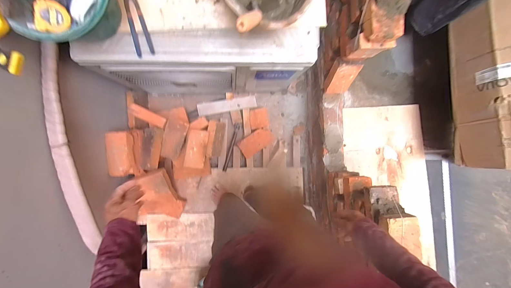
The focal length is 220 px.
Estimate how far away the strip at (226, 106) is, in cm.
125.0
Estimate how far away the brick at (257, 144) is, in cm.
123.0
